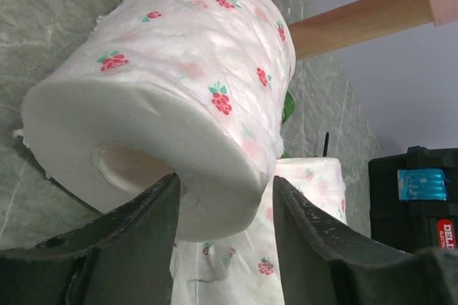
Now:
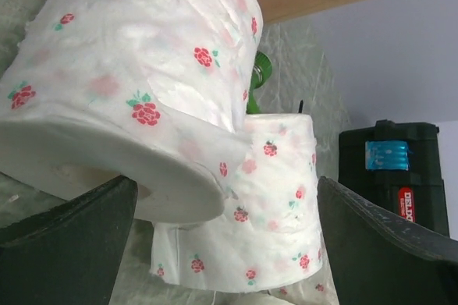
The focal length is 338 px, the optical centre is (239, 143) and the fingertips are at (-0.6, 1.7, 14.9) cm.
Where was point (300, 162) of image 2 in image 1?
[328, 211]
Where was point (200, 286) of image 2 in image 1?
out of view
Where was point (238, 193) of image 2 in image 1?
[263, 244]
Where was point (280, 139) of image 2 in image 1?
[307, 184]
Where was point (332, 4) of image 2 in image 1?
[355, 40]
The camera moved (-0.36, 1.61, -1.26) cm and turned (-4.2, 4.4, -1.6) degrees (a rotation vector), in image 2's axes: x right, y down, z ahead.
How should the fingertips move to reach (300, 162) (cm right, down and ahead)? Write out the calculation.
Same point in image 1: (328, 211)
Lens distortion: small
Corrected for the turn = (328, 211) rotated by (4.2, -4.4, 1.6) degrees = (298, 187)
Disparity in y = 187 − 162 = 25 px
Pixels from centre = 187 − 143 = 44 px
Depth = (focal length × move down − pixels from centre × move ahead) / disparity = (338 × 1.61 − 44 × (-1.26)) / 25 = (544.18 − (-55.44)) / 25 = 599.62 / 25 = 24.0 cm
Right of the camera = (x − centre x) × depth / focal length = (300 − 239) × 24.0 / 338 = 4.3 cm
Down from the camera = (y − centre y) × depth / focal length = (162 − 143) × 24.0 / 338 = 1.3 cm
Offset = (right, down, depth) − fingertips = (4.3, 1.3, 24.0) − (-0.6, 1.7, 14.9) = (4.9, -0.4, 9.1) cm
Is that point where the fingertips would close? no
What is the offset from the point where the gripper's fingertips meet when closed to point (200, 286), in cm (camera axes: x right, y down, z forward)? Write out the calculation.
Same point in image 1: out of view, so can't triangulate
Estimated depth ≈ 21.7 cm
Right of the camera = (x − centre x) × depth / focal length = (200 − 239) × 21.7 / 338 = -2.5 cm
Down from the camera = (y − centre y) × depth / focal length = (286 − 143) × 21.7 / 338 = 9.2 cm
Offset = (right, down, depth) − fingertips = (-2.5, 9.2, 21.7) − (-0.6, 1.7, 14.9) = (-1.9, 7.5, 6.8) cm
Is that point where the fingertips would close? no
